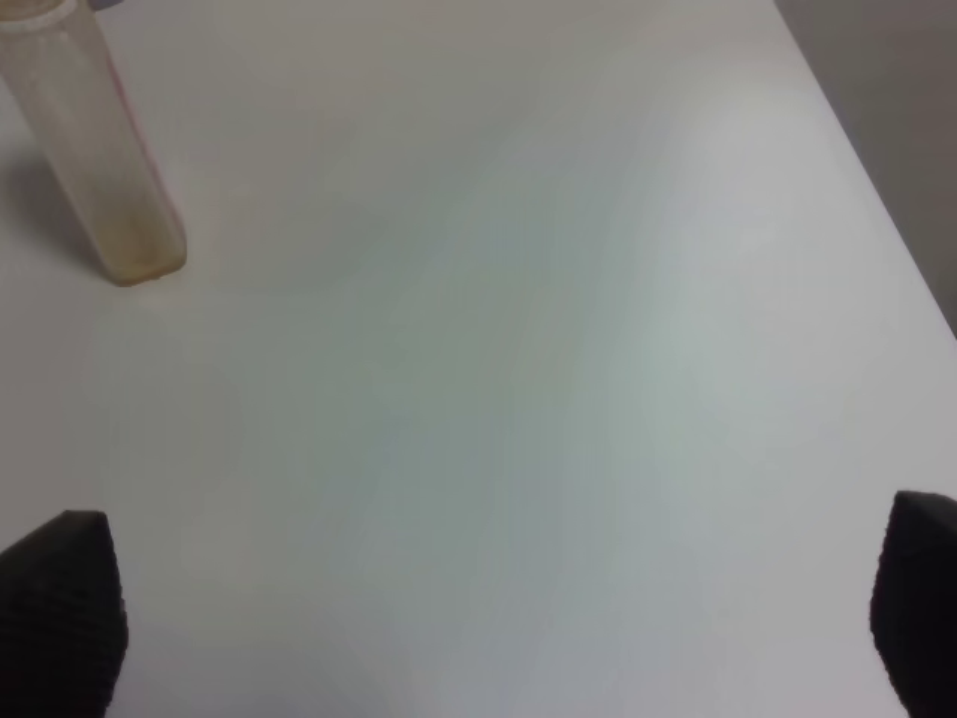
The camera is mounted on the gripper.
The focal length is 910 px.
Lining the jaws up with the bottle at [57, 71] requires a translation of 16.1cm to the left and 3.9cm up.
